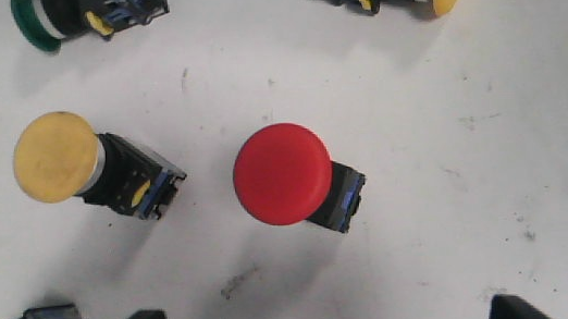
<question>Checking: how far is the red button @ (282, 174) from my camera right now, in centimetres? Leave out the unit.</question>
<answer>19.2</answer>
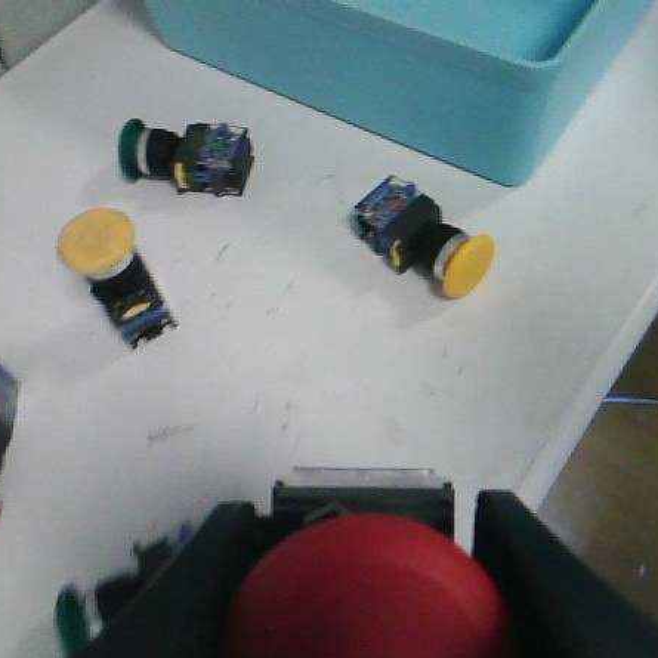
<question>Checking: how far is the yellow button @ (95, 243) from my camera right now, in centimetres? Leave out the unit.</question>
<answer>34.8</answer>
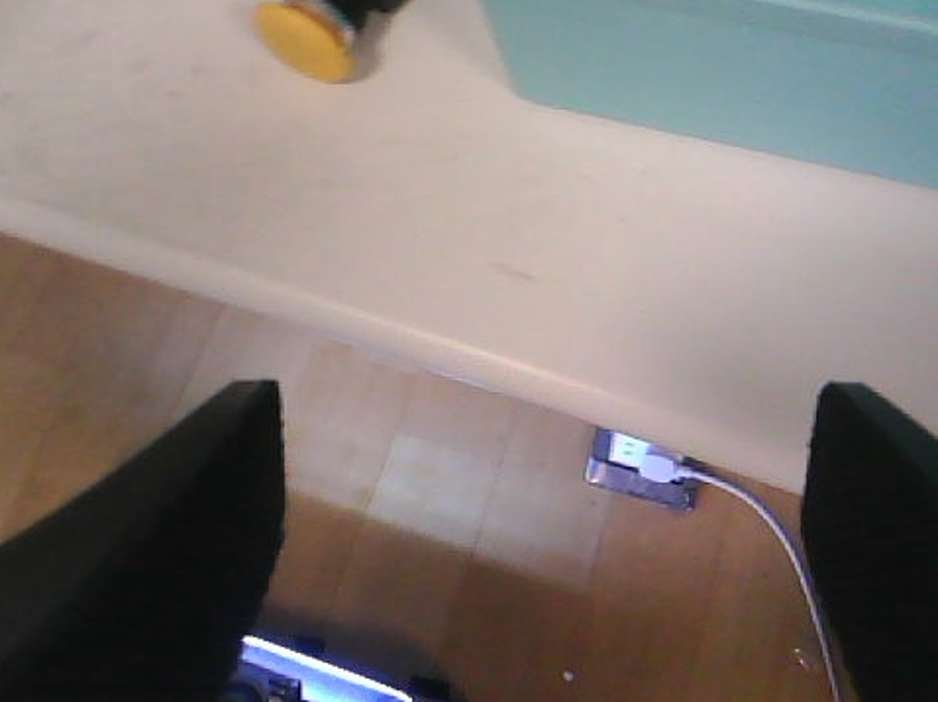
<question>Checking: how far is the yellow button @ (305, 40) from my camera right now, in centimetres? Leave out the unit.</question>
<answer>34.7</answer>
